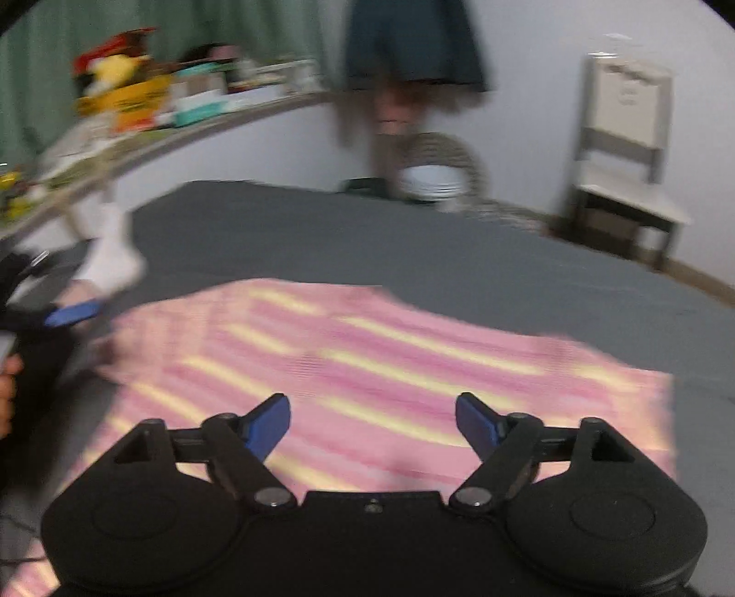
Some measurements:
What's the z-distance of the spot at 660,268 from the camera? No need to be exact.
Answer: 88 centimeters or so.
How far is the spot at 334,121 from where the picture was taken? No need to be exact.
Answer: 129 centimeters, roughly.
Camera distance of the spot at 119,303? No need to be exact.
Answer: Maybe 41 centimeters.
